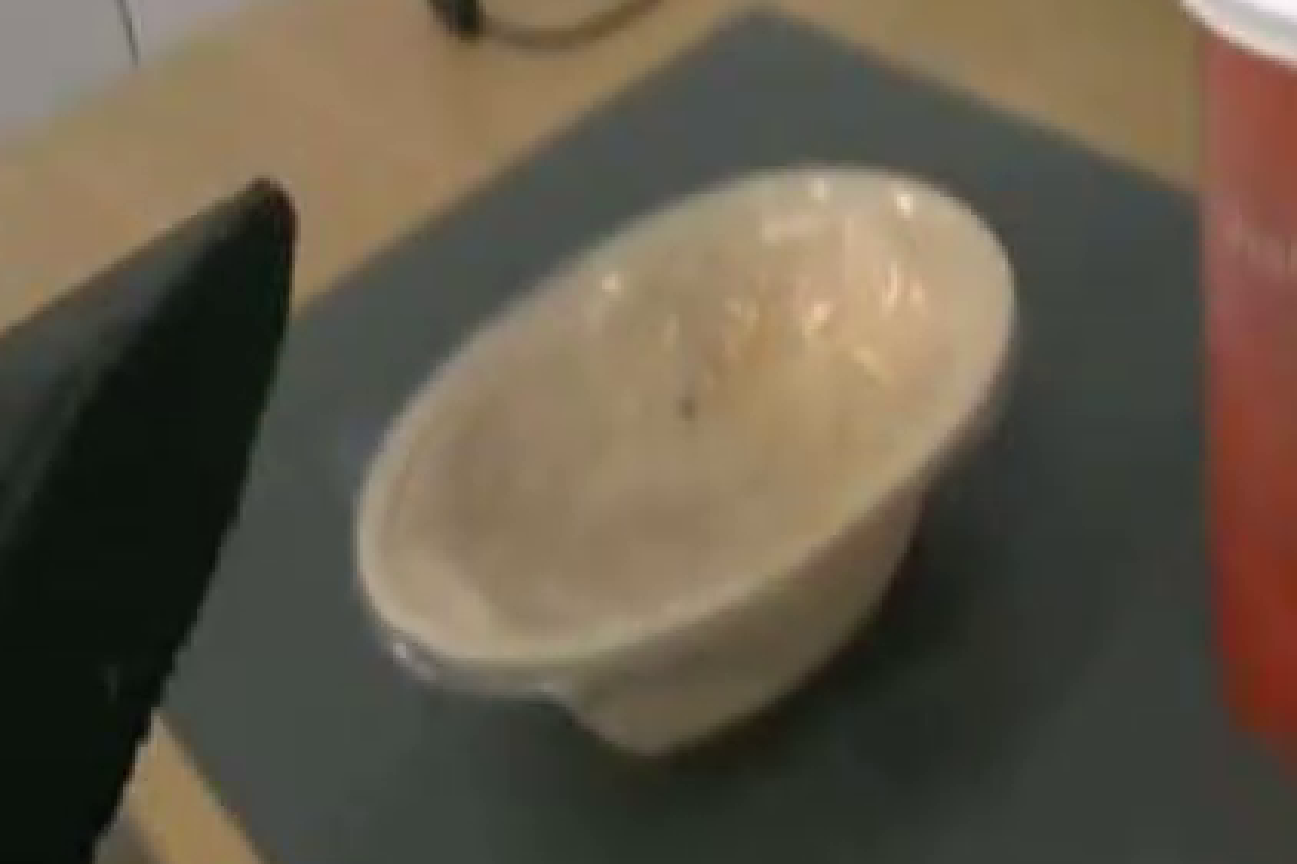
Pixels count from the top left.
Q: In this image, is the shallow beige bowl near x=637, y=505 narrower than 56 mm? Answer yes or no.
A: No
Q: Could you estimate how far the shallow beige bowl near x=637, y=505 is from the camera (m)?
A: 0.486 m
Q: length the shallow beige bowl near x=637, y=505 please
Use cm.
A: 20.9 cm
